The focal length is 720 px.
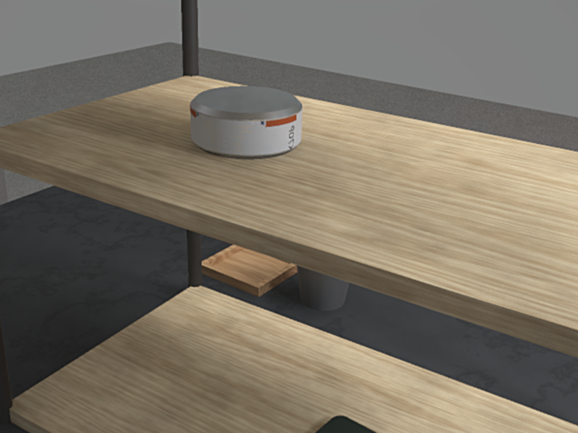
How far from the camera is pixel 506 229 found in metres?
0.431

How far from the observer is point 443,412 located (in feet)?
2.169

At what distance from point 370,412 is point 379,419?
0.011m

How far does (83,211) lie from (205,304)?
34.4 cm

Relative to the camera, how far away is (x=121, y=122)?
0.596 meters

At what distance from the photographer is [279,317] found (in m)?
0.798

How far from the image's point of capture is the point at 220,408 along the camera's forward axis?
65.6 centimetres

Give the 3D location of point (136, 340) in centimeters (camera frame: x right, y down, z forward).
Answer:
(-15.7, 12.9, 74.9)

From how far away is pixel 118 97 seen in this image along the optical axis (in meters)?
0.667

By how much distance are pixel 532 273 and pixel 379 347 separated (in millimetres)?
413

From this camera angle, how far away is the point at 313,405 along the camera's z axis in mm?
665

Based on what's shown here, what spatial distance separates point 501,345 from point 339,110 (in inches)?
13.05

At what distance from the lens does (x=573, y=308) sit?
0.350m

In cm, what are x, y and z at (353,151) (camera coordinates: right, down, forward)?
(5.0, -5.0, 55.2)

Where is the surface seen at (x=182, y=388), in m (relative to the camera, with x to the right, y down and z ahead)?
(-0.100, 0.162, 0.680)

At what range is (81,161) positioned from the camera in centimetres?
51.0
